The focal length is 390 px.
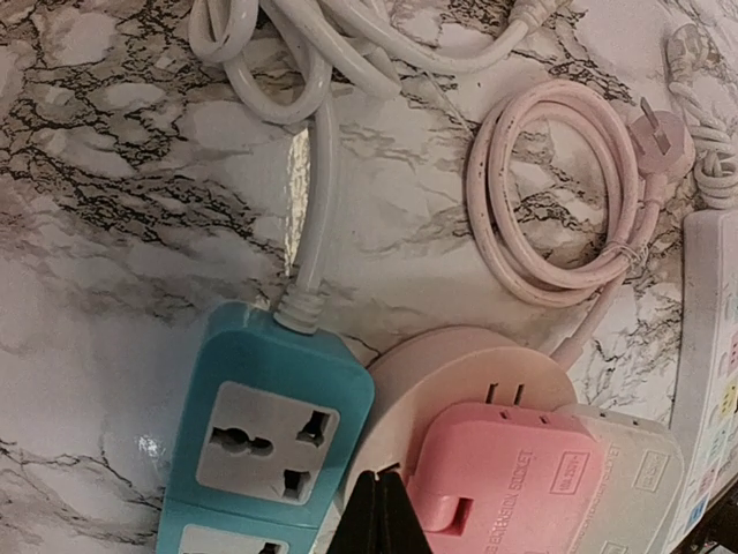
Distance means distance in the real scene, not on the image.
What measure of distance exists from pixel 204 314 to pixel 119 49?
0.313 ft

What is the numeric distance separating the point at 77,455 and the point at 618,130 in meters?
0.259

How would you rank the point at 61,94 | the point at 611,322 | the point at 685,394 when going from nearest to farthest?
the point at 61,94
the point at 611,322
the point at 685,394

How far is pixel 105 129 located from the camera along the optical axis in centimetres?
9.7

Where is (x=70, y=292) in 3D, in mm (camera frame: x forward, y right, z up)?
(100, -99, -2)

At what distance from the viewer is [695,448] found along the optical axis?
0.198m

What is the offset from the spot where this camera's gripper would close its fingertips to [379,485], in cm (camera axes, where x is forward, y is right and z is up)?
(-1.0, 0.0, 0.6)

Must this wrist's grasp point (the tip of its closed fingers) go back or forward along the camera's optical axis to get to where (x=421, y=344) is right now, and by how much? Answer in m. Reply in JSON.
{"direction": "forward", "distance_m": 0.037}

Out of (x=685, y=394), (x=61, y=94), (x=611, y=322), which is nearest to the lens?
(x=61, y=94)

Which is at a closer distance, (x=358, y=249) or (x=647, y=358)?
(x=358, y=249)

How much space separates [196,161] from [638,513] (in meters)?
0.186

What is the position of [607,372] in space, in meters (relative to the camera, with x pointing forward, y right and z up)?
(0.182, 0.125, -0.047)

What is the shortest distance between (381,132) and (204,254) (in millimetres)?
71

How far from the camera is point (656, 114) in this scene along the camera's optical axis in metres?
0.143

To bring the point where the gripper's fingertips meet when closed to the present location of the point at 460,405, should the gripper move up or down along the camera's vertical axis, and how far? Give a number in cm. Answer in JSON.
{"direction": "up", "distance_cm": 1.8}

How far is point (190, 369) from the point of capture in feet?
0.381

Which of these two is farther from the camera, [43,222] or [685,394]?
[685,394]

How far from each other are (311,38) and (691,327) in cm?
26.7

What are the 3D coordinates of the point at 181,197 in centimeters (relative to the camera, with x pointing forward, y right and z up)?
(10.9, -6.1, 2.7)

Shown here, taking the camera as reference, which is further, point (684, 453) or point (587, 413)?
point (684, 453)

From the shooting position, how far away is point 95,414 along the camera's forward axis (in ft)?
0.348

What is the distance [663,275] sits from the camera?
19.2 centimetres

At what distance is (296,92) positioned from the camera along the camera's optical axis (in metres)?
0.115

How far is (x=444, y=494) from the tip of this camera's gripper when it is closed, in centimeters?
2.0

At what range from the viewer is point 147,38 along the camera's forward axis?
0.096 m

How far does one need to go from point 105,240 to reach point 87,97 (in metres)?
0.049

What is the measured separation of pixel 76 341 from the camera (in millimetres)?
102
